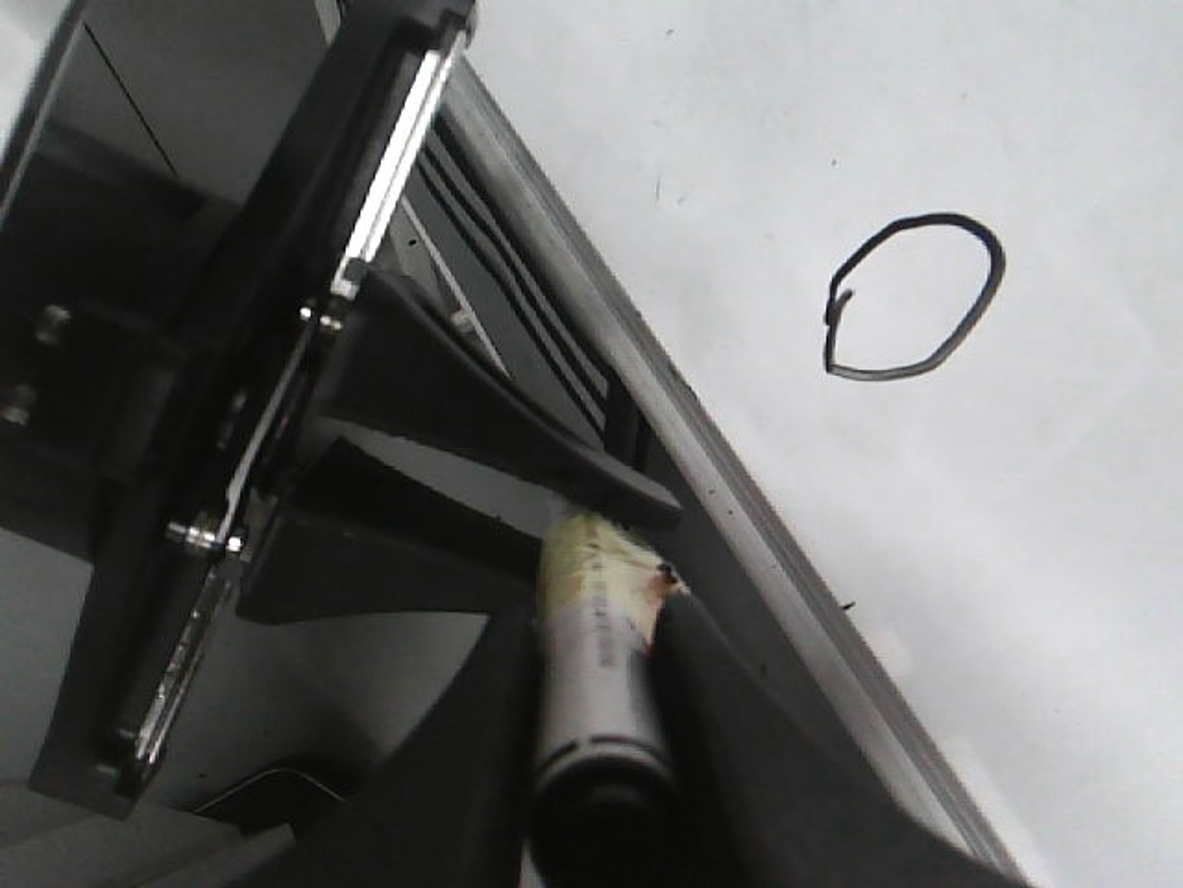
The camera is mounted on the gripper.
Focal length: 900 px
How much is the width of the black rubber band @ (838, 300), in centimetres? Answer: 3.6 cm.
